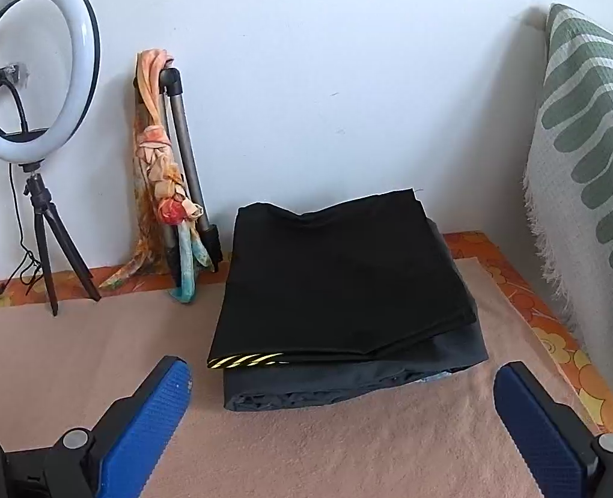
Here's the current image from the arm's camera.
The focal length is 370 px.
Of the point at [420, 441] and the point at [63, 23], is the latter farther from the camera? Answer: Yep.
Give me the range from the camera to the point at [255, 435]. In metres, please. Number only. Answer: 0.32
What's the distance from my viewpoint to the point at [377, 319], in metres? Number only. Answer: 0.33
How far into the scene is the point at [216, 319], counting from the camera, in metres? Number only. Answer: 0.45
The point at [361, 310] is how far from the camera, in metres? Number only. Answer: 0.34
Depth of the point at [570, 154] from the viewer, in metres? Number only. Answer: 0.40
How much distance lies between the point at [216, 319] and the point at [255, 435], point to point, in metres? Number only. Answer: 0.17
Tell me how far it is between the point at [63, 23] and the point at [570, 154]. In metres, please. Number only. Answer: 0.73
